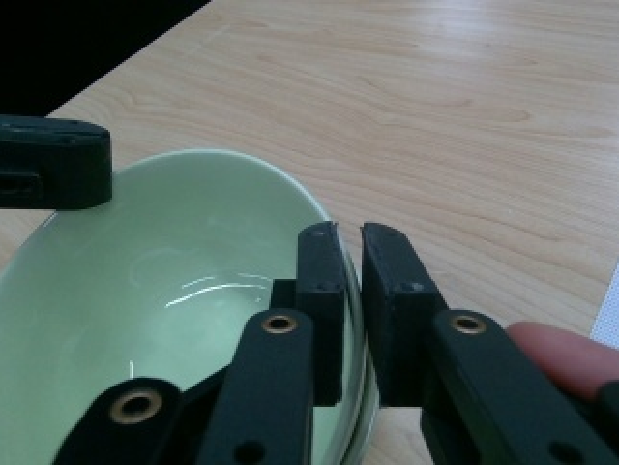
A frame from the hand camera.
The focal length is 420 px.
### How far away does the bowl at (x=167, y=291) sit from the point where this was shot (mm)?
177 millimetres

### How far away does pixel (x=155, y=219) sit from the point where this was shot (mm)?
161 millimetres

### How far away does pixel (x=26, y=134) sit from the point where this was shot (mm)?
101 millimetres

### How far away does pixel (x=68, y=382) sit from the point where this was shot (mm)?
152 millimetres

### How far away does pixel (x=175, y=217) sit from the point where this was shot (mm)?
162 millimetres

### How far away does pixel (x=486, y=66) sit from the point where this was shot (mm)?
325 millimetres

